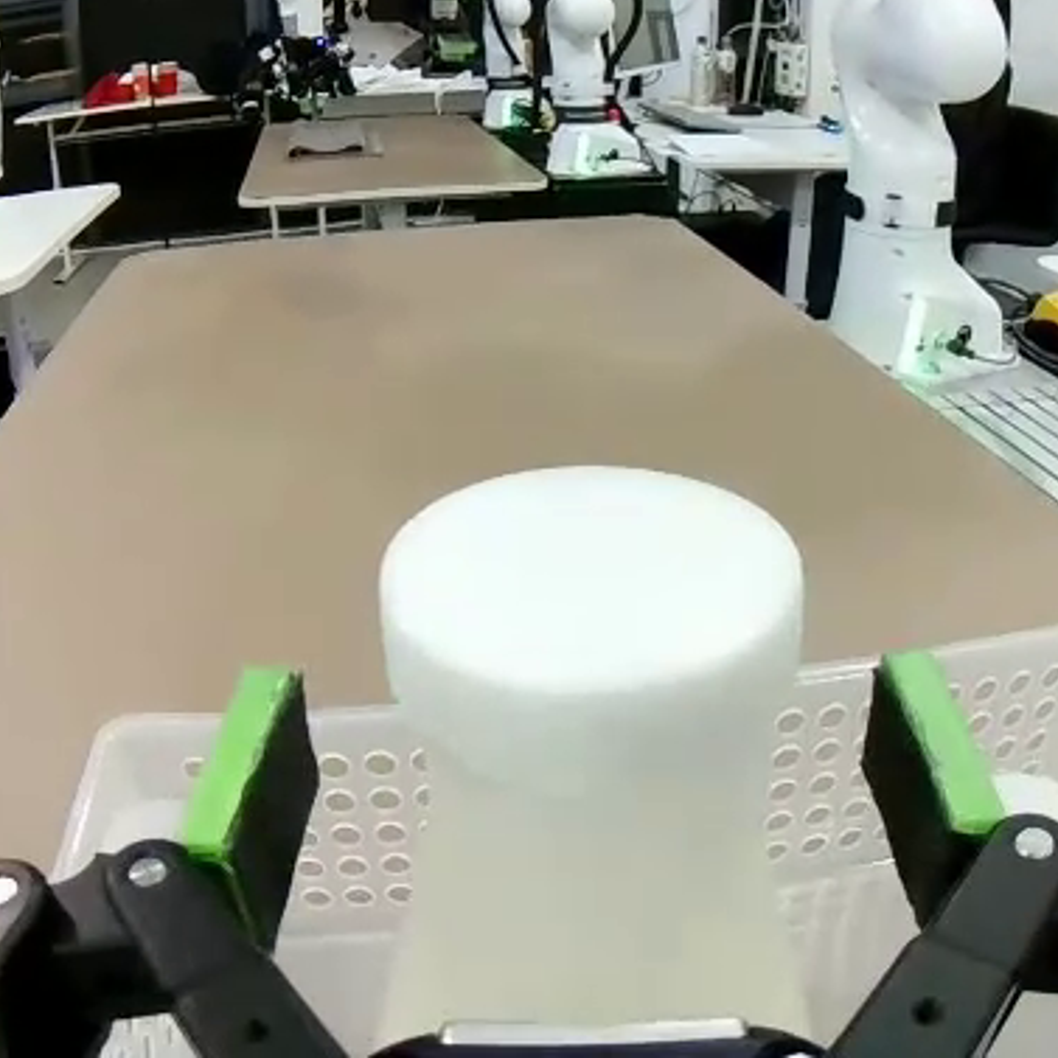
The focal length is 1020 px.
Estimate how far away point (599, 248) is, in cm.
97.1
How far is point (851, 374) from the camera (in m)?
0.669
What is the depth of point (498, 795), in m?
0.114
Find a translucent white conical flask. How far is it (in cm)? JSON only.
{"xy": [596, 624], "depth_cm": 11.3}
